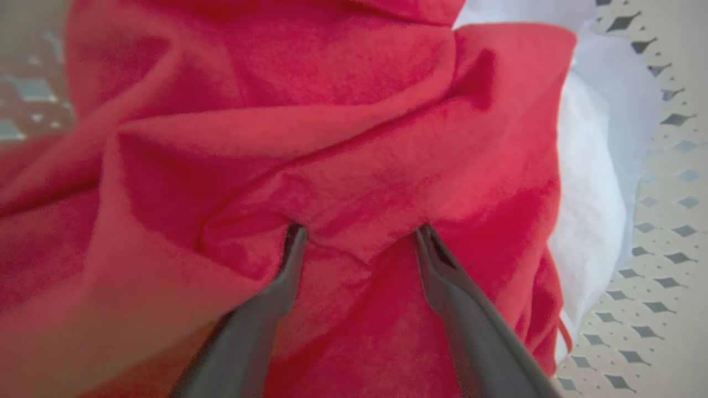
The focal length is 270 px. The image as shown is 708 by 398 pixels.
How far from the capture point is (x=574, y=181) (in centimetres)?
12.9

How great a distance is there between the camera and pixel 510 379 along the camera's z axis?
5.4cm
